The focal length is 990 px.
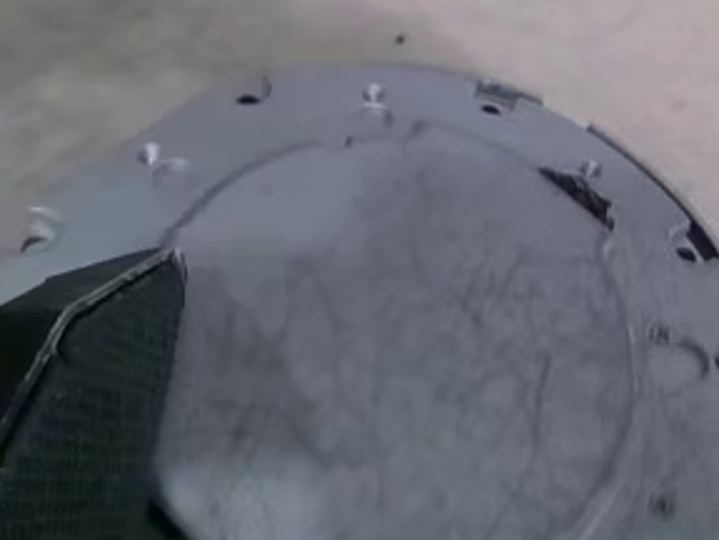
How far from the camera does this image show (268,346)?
0.336ft

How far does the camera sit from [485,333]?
0.103m

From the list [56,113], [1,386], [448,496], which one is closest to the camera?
[1,386]

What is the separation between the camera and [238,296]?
4.18 inches

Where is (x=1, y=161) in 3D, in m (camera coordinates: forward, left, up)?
(0.160, 0.057, 0.018)

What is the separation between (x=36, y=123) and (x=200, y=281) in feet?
0.238

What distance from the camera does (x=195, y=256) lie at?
0.110 m

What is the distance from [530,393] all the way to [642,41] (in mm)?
115

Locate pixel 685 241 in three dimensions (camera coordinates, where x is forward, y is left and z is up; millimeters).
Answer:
(111, -37, 3)

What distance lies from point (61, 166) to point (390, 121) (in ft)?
0.218

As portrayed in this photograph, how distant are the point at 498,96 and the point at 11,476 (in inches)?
3.07

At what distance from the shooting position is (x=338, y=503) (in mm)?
92

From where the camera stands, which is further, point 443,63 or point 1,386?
point 443,63

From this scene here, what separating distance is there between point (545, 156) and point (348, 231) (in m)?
0.026

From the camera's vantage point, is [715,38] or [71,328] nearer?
[71,328]

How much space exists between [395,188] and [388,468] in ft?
0.110

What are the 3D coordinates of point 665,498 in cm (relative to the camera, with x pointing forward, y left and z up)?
(9.4, -2.9, -2.2)

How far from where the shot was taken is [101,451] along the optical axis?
0.082 meters

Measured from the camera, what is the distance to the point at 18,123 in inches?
6.49

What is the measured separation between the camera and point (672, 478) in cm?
9.5

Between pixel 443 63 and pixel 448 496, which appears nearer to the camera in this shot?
pixel 448 496

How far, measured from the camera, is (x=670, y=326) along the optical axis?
10.4cm

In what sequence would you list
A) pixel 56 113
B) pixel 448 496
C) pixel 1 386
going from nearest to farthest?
pixel 1 386 < pixel 448 496 < pixel 56 113
